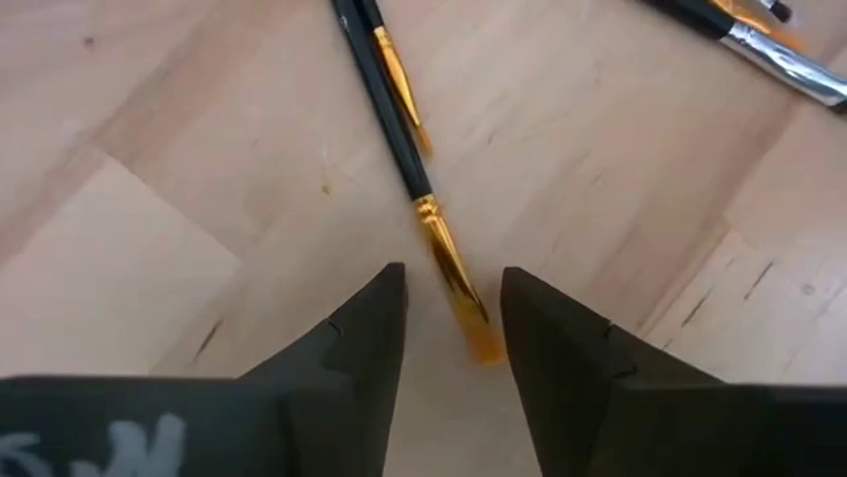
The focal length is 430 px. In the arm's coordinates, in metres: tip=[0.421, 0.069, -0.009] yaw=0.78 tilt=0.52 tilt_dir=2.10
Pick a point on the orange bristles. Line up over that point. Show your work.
Orange bristles: at (462, 298)
Spot straight below the gripper: (461, 313)
Gap right in the picture ~ -0.001 m
Gap up in the picture ~ 0.004 m
Picture right, in the arm's axes = (cos(yaw), sin(yaw)) = (cos(0.78), sin(0.78)) = (0.711, 0.703)
Picture up, in the arm's axes = (-sin(yaw), cos(yaw)) = (-0.703, 0.711)
Move = gap right * picture right + gap up * picture up = -0.001 * (0.711, 0.703) + 0.004 * (-0.703, 0.711) = (-0.004, 0.002) m
Target = tip + move = (0.421, 0.069) + (-0.004, 0.002) = (0.417, 0.071) m
Length of the move = sqrt((-0.004)**2 + 0.002**2) = 0.004 m
Lined up before the move (within 0.02 m)? 0.004 < 0.02, so yes
